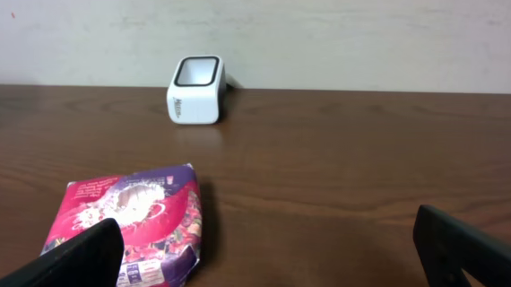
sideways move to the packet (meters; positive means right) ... -0.103
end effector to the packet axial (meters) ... 0.142
